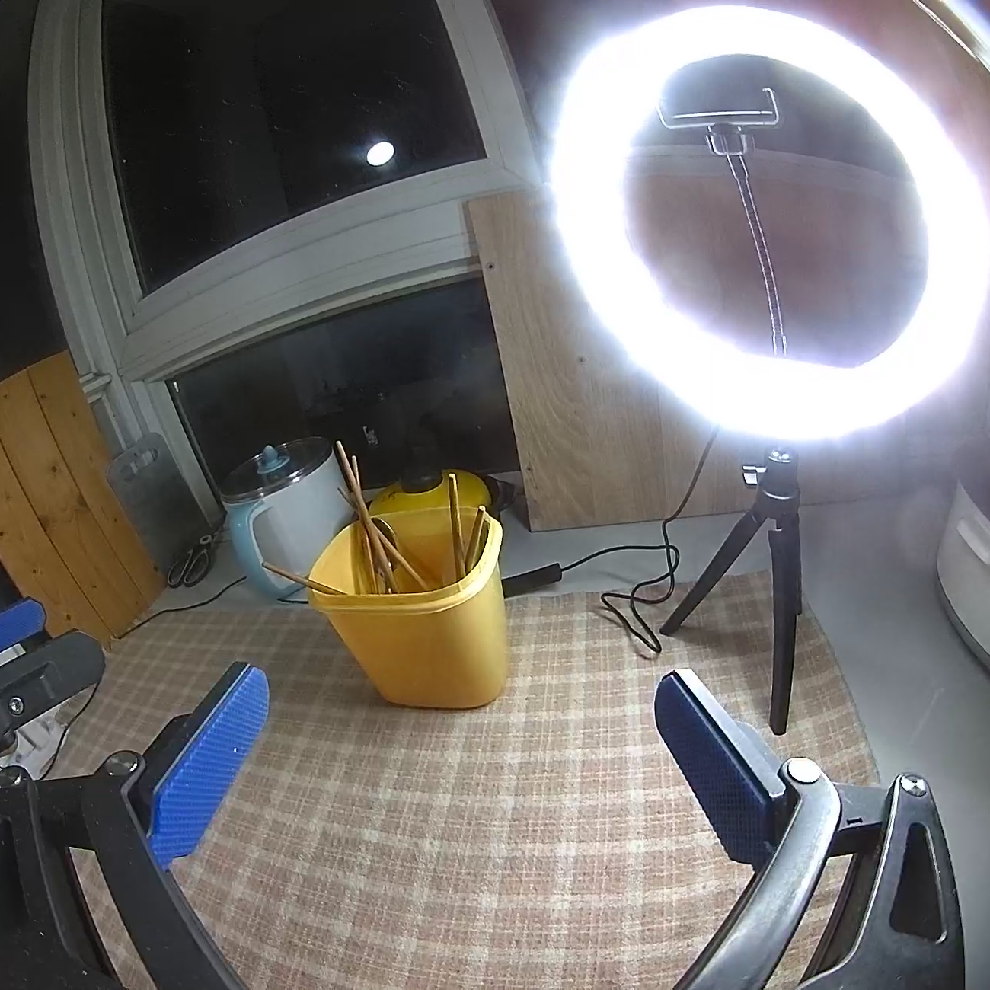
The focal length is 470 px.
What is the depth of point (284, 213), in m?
0.498
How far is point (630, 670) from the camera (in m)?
0.375
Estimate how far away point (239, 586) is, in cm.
64.7
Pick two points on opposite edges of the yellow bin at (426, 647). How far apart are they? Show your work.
Physical size ≈ 17.2 cm
Edge pixels: (402, 511), (412, 706)
Apparent size = √((412 - 402)² + (706 - 511)²) = 195 px
